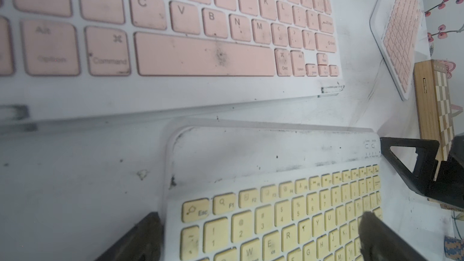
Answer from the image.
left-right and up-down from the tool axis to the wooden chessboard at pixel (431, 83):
right by 0.302 metres, down by 0.035 metres
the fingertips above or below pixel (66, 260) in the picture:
above
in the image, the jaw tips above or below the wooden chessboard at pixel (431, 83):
below
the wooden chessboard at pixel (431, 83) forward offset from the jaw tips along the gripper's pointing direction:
0.278 metres
